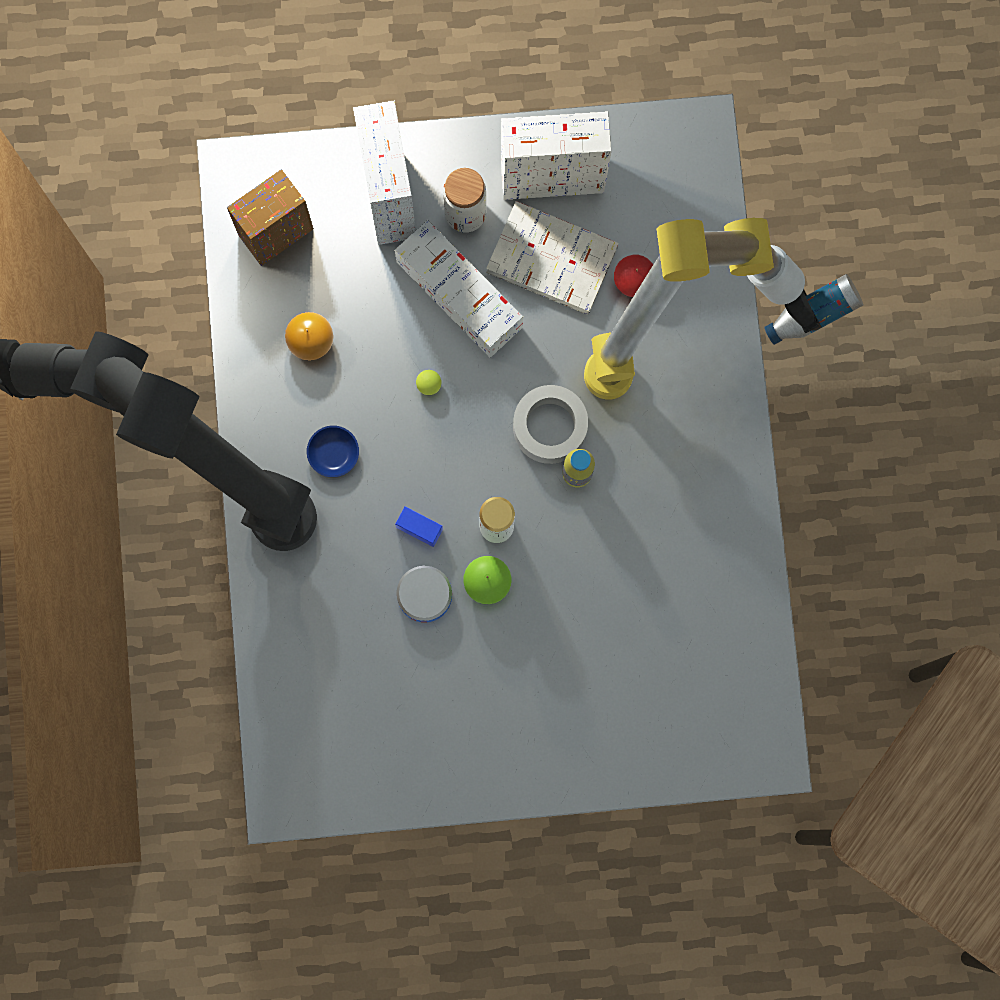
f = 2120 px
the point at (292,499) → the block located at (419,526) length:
0.22 m
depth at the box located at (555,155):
3.18 m
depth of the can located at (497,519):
3.17 m
